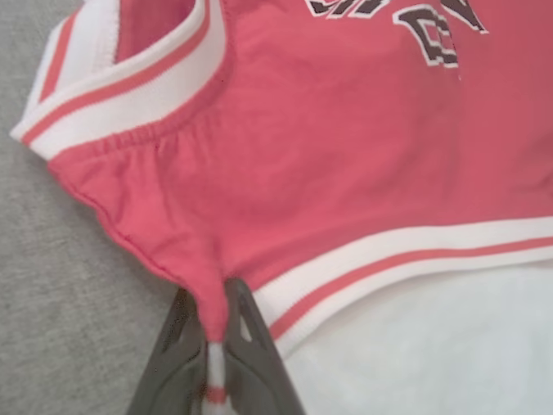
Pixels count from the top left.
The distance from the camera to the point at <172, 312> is 8.8 centimetres.
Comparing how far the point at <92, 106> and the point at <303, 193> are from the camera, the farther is the point at <303, 193>.
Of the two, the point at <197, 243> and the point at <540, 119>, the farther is the point at <540, 119>.
